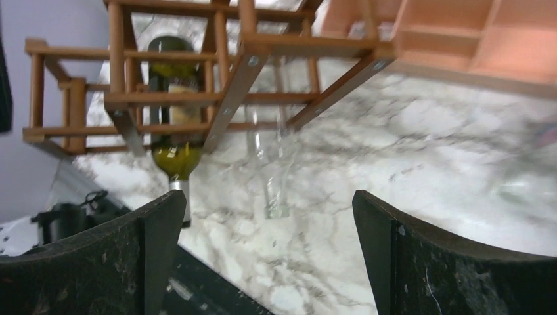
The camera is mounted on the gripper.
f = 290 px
Does the hand show up to the right of the green wine bottle in the frame?
Yep.
Holding the rack at x=128, y=96 in place, would the gripper need a rightward shift to come in line with it?
Nope.
to bring the rack at x=128, y=96 to the green wine bottle, closer to camera or farther from camera?
farther
